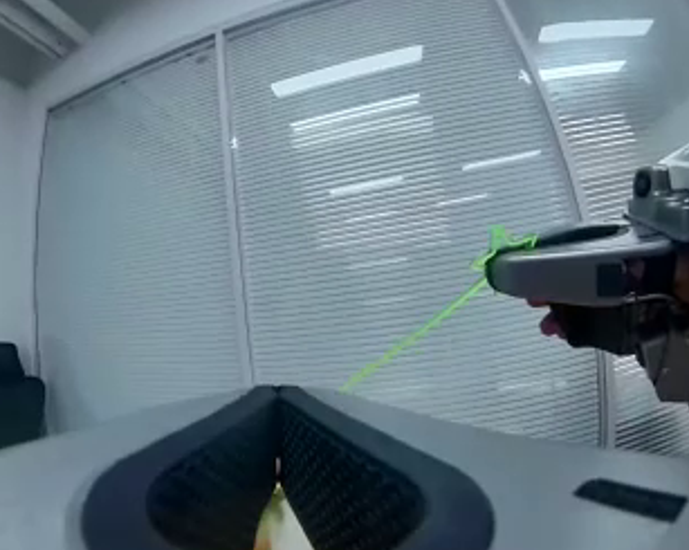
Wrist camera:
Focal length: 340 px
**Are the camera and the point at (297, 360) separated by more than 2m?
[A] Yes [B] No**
[B]

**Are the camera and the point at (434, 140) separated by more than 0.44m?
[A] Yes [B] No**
[A]

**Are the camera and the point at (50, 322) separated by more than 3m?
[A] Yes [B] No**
[B]

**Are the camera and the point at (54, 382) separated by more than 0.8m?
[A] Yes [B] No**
[A]

